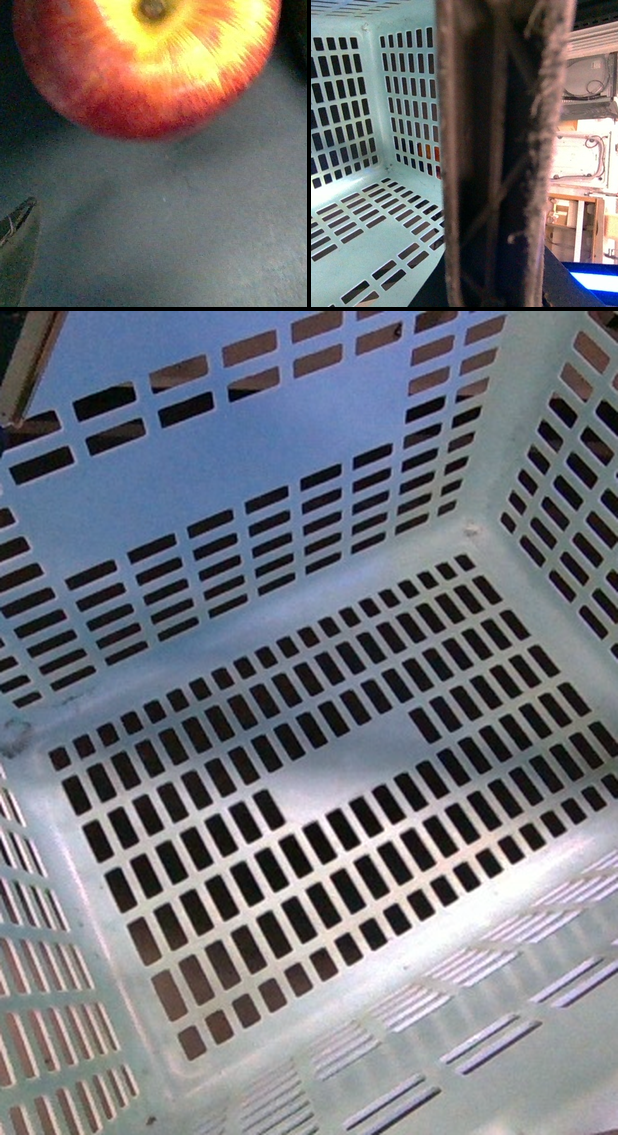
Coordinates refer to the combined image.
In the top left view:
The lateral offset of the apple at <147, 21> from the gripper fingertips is 1.1 cm to the left.
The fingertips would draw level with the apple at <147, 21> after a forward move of 1.6 cm.
